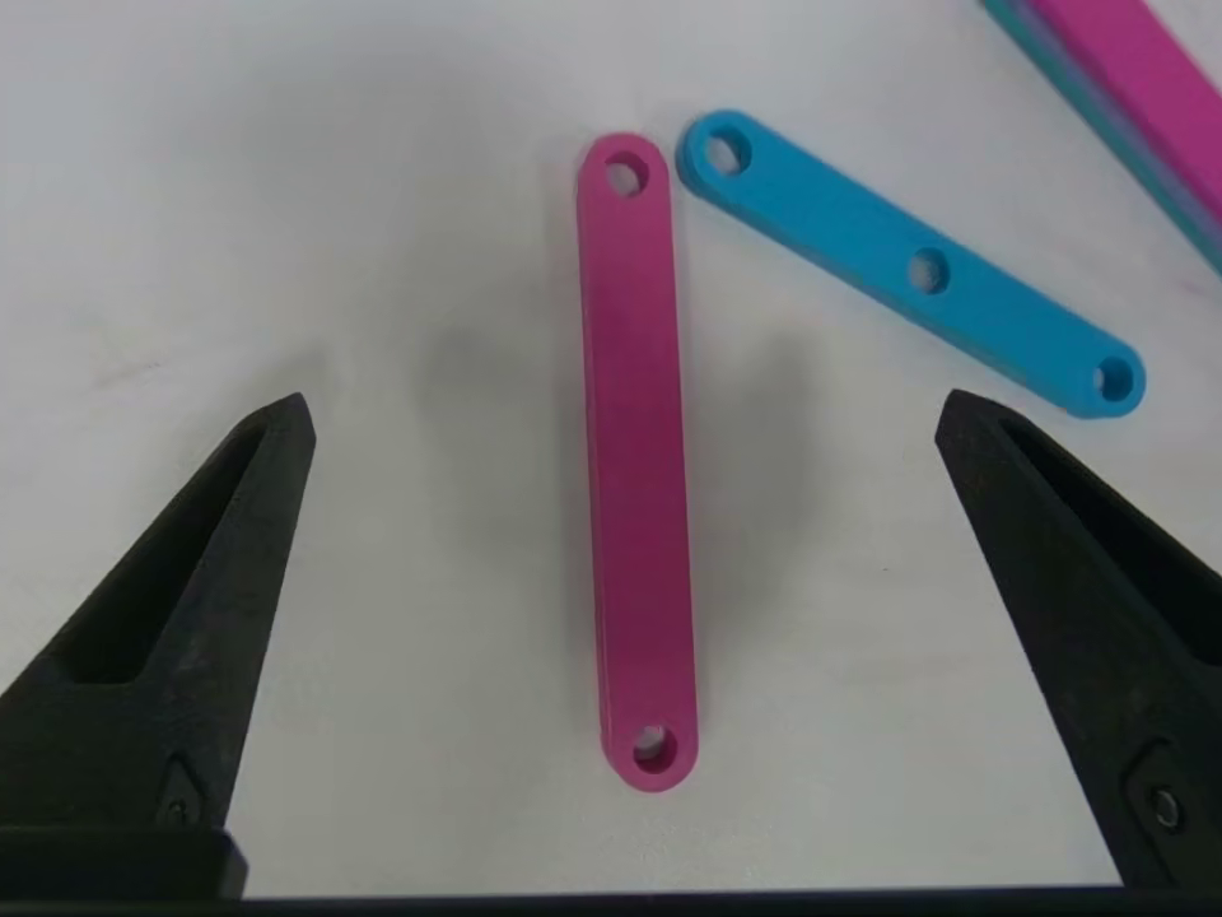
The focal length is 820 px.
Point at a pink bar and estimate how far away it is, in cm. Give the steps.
Pixel: (625, 224)
Opposite edges: (622, 134), (651, 791)
Span in the image = √((651 - 622)² + (791 - 134)²) = 658 px
Physical span ≈ 12.9 cm
Distance = focal length × physical span / span in the image = 820 × 12.9 / 658 = 16.1 cm
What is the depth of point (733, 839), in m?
0.167
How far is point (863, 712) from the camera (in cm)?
17.4
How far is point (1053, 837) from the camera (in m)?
0.181
